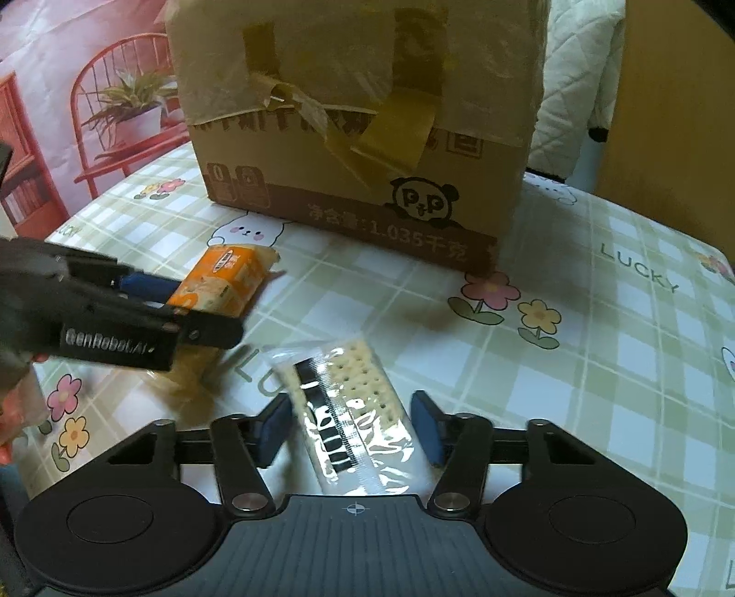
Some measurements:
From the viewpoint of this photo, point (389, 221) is 245 mm away.
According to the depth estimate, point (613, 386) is 171 mm from the camera.
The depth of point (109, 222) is 361 mm.
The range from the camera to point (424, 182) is 207 mm.
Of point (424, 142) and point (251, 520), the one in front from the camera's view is point (251, 520).
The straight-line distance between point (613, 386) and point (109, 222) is 561 mm.
